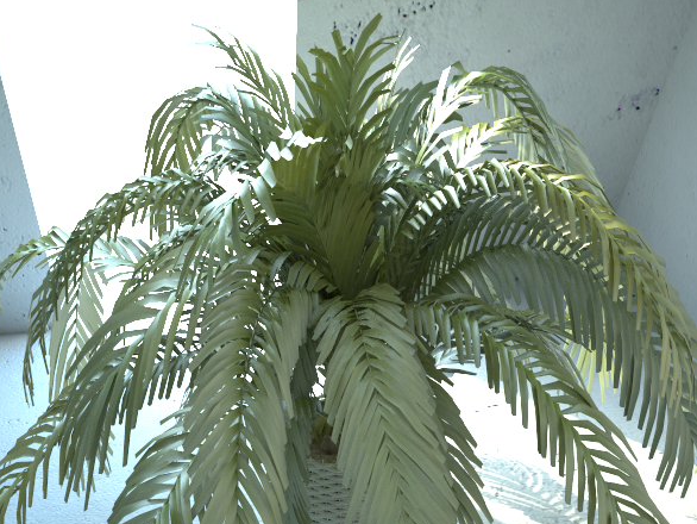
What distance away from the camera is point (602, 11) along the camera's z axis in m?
2.46

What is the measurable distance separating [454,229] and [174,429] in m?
0.49

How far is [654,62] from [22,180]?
1.57 m

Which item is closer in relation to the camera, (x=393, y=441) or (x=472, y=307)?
(x=393, y=441)

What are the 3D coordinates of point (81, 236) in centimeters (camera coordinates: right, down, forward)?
(-35, -3, 136)

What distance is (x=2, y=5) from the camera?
94.6 inches

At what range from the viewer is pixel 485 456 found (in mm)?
2119

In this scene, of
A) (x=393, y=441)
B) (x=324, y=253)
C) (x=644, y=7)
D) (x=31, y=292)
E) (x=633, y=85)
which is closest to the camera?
(x=393, y=441)

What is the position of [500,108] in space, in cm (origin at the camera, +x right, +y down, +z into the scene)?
(37, -38, 265)

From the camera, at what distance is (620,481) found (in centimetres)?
200

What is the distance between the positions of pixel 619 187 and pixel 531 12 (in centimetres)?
75

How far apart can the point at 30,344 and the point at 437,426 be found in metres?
0.56

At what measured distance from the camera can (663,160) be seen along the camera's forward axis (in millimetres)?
2755

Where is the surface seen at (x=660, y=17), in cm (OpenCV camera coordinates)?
(72, -57, 251)

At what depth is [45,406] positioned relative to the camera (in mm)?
2467

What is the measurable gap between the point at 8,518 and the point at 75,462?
0.79 meters

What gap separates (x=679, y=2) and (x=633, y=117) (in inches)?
14.2

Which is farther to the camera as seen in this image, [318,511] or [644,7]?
[644,7]

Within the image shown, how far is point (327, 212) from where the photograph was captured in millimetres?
1418

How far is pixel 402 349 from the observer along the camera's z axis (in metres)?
1.24

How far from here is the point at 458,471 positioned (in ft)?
4.47

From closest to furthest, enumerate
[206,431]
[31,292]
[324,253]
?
[206,431] < [324,253] < [31,292]

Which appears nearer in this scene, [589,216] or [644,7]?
[589,216]
